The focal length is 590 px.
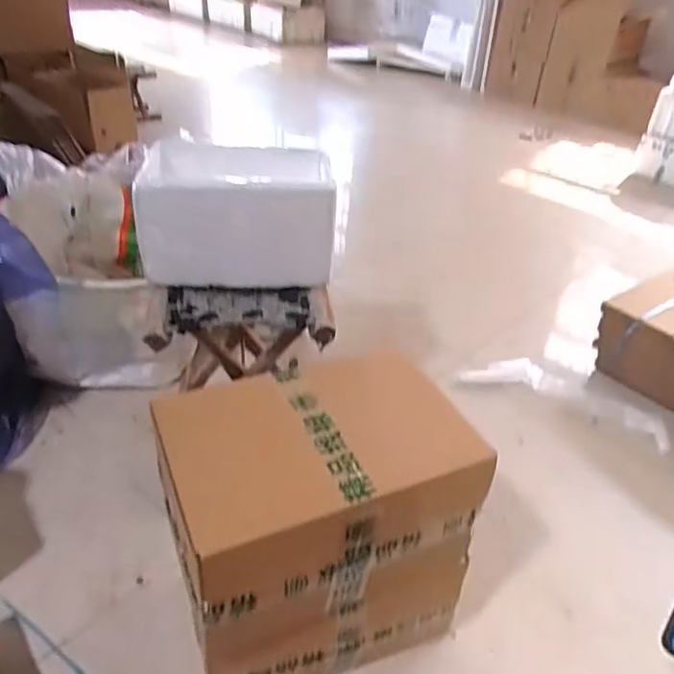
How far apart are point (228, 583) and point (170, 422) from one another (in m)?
0.203

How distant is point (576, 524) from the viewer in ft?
3.515

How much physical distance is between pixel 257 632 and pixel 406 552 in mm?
188

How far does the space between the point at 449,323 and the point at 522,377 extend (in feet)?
0.741

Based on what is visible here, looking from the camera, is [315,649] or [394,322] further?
[394,322]

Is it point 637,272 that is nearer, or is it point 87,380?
point 87,380

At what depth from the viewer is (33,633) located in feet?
2.713

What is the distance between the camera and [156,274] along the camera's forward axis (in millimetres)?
884

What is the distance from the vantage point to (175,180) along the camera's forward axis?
36.33 inches

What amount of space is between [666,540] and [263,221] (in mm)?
910

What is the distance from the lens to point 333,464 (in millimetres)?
638

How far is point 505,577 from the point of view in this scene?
0.955m

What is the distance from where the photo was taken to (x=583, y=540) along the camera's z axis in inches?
41.08

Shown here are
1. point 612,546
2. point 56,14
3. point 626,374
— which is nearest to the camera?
point 612,546

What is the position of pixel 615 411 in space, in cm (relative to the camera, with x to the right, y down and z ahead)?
(62.6, 16.7, 132.0)

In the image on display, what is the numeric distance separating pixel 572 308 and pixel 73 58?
80.96 inches

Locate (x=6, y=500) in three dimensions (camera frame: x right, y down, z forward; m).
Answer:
(-0.593, 0.294, 1.054)

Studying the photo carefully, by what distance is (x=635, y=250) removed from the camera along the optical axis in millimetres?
2143

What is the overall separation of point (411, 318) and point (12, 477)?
942 mm

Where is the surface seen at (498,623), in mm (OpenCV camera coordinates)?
(242, 429, 881)

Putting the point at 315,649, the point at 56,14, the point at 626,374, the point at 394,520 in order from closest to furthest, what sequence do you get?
the point at 394,520
the point at 315,649
the point at 626,374
the point at 56,14

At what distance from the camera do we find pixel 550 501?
1.102 metres
